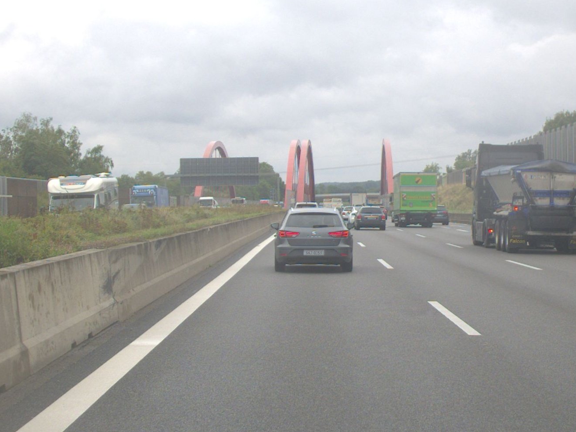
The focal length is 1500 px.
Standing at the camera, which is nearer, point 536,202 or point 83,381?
point 83,381

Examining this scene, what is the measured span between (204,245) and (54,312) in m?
17.7

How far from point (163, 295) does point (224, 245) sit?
1496 centimetres

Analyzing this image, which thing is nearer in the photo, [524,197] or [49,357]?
[49,357]

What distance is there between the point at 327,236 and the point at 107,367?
17.3 meters

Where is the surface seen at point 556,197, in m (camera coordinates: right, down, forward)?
(8.16, -0.57, 45.62)

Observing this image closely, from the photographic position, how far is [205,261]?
31.5 m

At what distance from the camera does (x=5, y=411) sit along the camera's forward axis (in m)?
11.0

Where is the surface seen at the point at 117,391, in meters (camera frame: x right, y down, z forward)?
(-1.36, 1.40, 12.09)

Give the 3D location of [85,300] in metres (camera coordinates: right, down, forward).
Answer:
(-2.12, 0.88, 15.78)

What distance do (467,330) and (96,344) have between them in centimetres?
473

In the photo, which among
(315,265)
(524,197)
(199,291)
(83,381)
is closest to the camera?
(83,381)

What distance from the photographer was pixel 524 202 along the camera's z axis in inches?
2035

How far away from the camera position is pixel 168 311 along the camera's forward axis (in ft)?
67.8

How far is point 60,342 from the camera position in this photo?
1384cm

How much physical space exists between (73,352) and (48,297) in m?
0.88

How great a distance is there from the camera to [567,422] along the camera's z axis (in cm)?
1052

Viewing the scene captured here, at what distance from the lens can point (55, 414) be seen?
10659 mm

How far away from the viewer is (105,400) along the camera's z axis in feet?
38.0

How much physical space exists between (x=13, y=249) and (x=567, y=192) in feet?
90.9

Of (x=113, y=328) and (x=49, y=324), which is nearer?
(x=49, y=324)

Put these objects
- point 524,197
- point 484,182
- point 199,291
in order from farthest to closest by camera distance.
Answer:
point 484,182 → point 524,197 → point 199,291

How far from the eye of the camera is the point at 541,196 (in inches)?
1792
